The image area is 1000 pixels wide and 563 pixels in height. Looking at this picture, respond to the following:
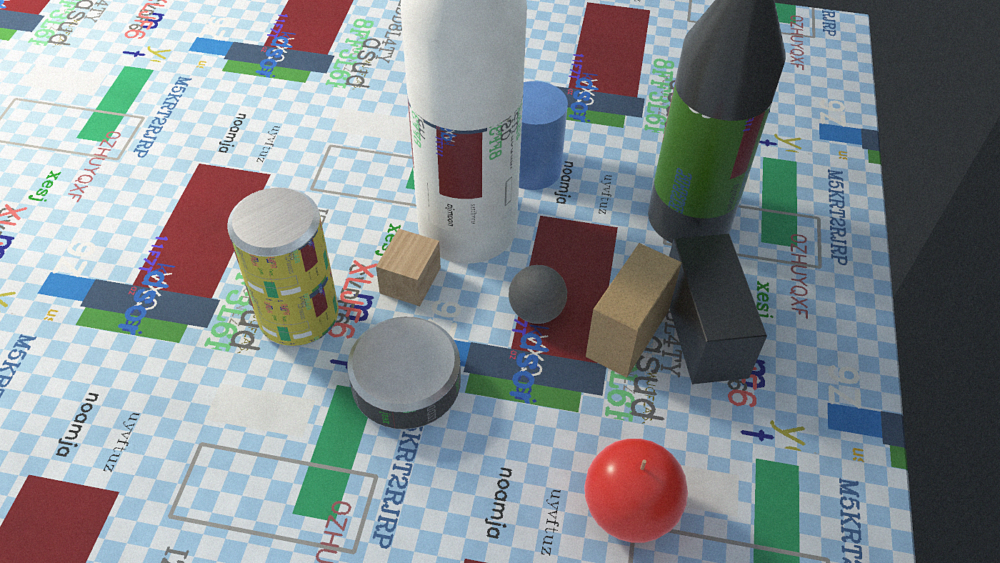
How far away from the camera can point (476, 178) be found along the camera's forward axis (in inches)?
28.50

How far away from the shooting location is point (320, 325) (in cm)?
73.8

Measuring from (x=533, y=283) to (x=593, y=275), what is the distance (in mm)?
85

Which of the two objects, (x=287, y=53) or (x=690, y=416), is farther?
(x=287, y=53)

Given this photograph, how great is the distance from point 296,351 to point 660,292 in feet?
0.95

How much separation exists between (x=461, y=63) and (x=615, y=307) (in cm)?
21.1

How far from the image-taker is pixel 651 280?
71.3cm

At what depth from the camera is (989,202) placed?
1.10 meters

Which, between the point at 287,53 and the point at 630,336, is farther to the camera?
the point at 287,53

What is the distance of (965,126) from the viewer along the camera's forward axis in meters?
2.26

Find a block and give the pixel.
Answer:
[408, 267]

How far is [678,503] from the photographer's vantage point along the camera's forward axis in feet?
2.03

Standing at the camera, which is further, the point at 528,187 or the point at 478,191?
the point at 528,187

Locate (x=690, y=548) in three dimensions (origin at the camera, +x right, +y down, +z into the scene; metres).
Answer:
(0.133, 0.186, 0.652)

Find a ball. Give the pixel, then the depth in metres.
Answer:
[538, 294], 0.732 metres

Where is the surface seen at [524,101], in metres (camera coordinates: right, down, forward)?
(0.021, -0.157, 0.813)

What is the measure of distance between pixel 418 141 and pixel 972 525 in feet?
2.45

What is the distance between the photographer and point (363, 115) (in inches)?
36.12

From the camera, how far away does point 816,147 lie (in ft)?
2.95
